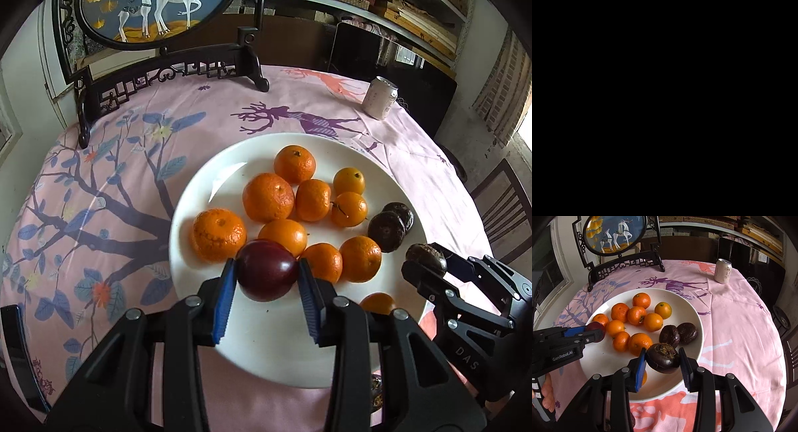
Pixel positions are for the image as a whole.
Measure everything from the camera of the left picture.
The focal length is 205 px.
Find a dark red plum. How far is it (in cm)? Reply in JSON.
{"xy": [266, 271], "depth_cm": 10.7}
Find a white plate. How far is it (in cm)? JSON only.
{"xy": [206, 186], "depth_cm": 18.4}
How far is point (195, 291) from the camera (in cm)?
13.5
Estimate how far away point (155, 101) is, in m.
0.313
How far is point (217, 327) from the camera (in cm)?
6.6
